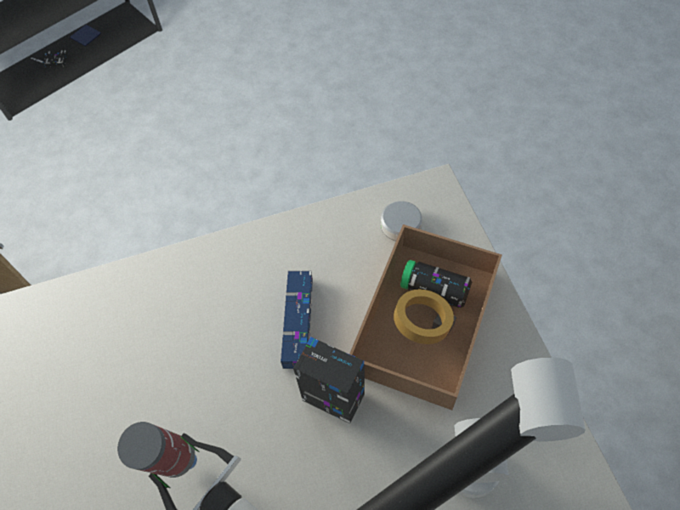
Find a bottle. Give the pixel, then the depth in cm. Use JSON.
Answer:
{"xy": [155, 450], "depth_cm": 92.9}

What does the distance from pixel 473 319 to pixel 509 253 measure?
3.206 feet

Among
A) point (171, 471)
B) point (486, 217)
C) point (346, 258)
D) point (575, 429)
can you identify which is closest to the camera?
point (575, 429)

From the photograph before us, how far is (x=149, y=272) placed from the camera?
134.0 centimetres

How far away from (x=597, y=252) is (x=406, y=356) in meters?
1.210

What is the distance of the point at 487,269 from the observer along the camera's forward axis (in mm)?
1299

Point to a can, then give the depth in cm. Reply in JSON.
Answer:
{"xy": [399, 218], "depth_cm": 134.2}

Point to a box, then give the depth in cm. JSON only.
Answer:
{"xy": [331, 379], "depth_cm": 103.3}

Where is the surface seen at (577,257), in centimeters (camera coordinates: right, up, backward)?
(78.7, -0.7, -215.8)

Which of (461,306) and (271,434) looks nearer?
(271,434)

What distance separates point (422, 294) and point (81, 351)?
66.4 cm

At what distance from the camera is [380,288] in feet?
4.039

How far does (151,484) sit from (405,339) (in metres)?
0.522

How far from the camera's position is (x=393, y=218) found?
134.2cm

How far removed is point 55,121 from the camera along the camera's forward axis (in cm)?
255.4

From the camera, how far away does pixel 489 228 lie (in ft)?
7.310

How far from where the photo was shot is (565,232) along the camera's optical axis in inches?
86.92

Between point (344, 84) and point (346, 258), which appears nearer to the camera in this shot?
point (346, 258)

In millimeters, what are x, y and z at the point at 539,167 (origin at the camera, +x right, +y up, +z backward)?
(720, 318, -2351)

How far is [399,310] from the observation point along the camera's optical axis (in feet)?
3.890
